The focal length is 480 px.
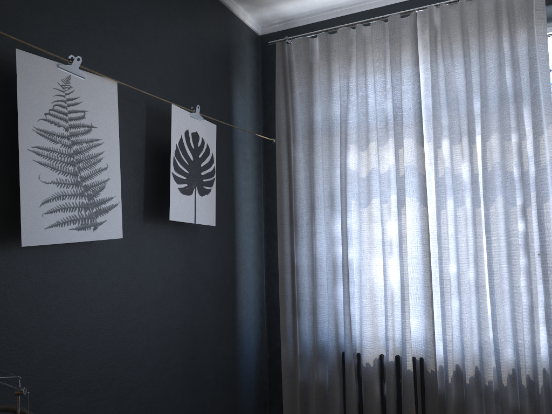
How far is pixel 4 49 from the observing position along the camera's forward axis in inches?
65.0

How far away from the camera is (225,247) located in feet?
9.52

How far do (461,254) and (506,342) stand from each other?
51cm

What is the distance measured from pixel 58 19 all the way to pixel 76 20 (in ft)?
0.31

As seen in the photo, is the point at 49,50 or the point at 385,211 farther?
the point at 385,211

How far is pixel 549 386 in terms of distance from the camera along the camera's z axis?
8.06 feet

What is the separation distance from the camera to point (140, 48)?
2.30m

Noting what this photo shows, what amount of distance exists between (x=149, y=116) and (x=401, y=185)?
146 cm

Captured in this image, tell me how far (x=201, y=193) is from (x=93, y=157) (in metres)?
0.72

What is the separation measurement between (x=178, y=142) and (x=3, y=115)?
0.84 meters

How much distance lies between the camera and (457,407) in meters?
2.62

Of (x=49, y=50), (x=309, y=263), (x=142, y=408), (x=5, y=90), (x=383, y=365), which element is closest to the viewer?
(x=5, y=90)

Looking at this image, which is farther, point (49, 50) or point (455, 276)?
point (455, 276)

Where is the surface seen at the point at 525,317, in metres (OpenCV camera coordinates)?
(1.30, 0.54, 2.50)

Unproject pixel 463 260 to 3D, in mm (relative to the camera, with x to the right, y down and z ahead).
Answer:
(1026, 252, 2617)

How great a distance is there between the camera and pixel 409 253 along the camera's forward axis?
2810 mm

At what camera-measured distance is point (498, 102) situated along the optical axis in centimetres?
262

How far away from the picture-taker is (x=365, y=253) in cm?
287

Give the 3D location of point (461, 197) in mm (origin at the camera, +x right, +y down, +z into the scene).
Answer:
(1024, -94, 2643)

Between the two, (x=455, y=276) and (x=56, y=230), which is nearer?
(x=56, y=230)

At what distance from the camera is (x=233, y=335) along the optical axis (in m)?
2.93

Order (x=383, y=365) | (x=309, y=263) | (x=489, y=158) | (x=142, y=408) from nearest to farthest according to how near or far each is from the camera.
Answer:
(x=142, y=408)
(x=489, y=158)
(x=383, y=365)
(x=309, y=263)

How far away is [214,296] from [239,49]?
165 centimetres
